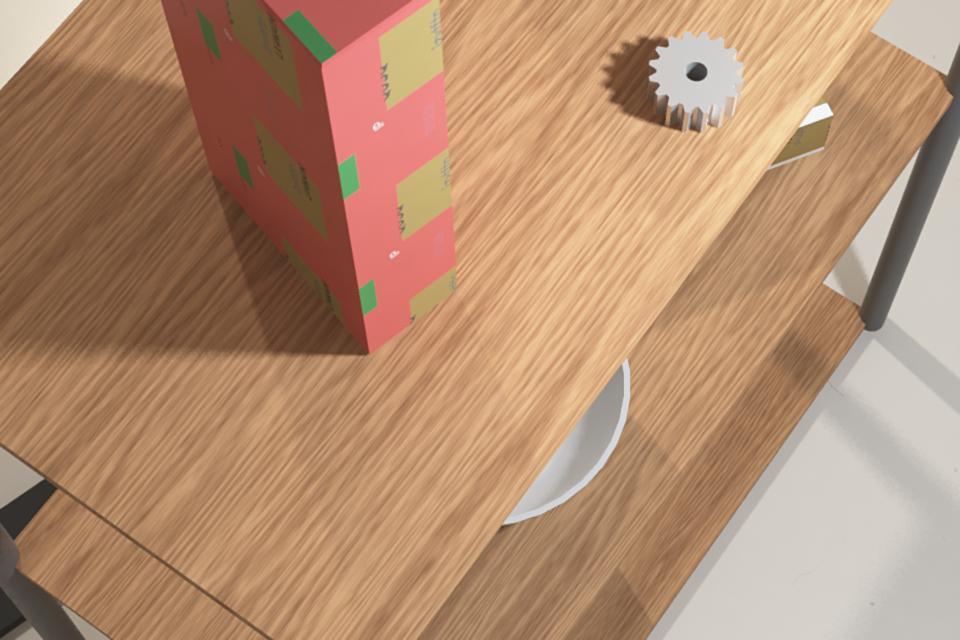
Input: Pick the farther one: the gear located at (x=694, y=81) or the spot at pixel (x=800, y=353).
Output: I'd go with the spot at pixel (x=800, y=353).
Input: Check which of the spot at pixel (x=721, y=465) and the spot at pixel (x=603, y=545) is farther from the camera.
Output: The spot at pixel (x=721, y=465) is further.
Input: Tell me which of the spot at pixel (x=45, y=340) and the spot at pixel (x=335, y=141) sits nearer to the lens.
Output: The spot at pixel (x=335, y=141), I think.
Input: The spot at pixel (x=834, y=172): less than 500 mm from camera? Reply YES or NO.
Output: NO
Input: the camera and the spot at pixel (x=725, y=191) less than 2000 mm apart? Reply YES or NO.
Output: YES
